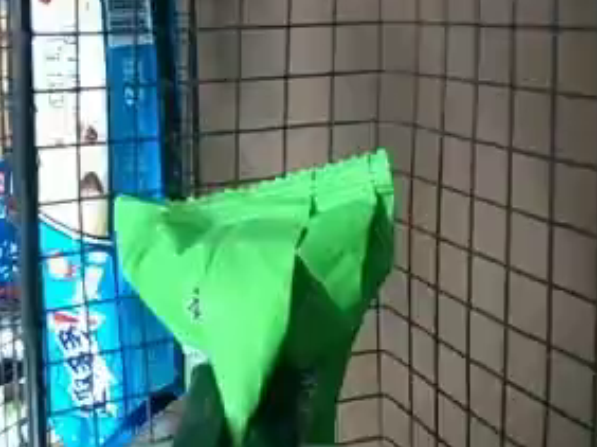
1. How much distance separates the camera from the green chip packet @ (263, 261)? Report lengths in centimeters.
About 14.7 centimeters.
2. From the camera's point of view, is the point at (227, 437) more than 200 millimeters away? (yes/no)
No.
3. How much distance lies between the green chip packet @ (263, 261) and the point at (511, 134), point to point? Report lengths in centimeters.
About 56.4 centimeters.
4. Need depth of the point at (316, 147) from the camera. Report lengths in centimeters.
About 60.2 centimeters.
